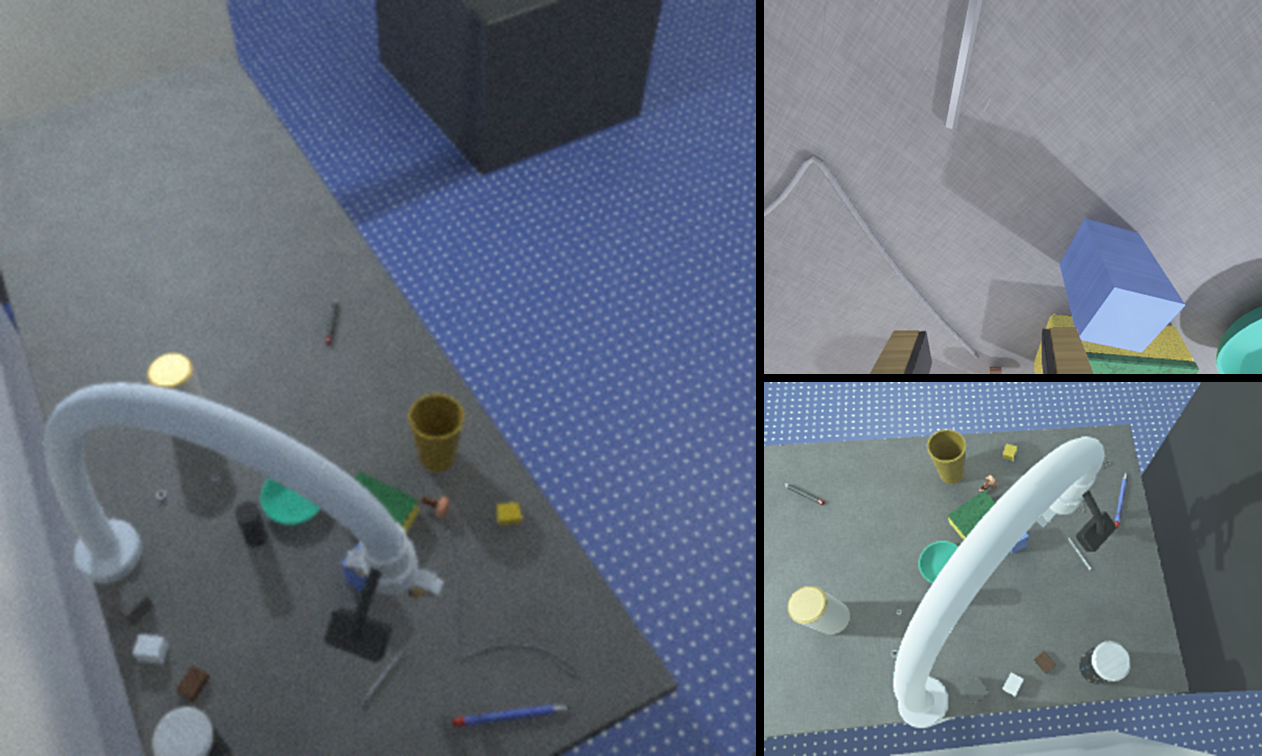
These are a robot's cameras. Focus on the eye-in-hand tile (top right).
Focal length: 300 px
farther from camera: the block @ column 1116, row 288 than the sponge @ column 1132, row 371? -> No.
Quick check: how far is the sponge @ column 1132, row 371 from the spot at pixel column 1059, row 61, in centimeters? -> Roughly 19.4 cm.
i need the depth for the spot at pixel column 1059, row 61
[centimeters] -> Roughly 13.9 cm.
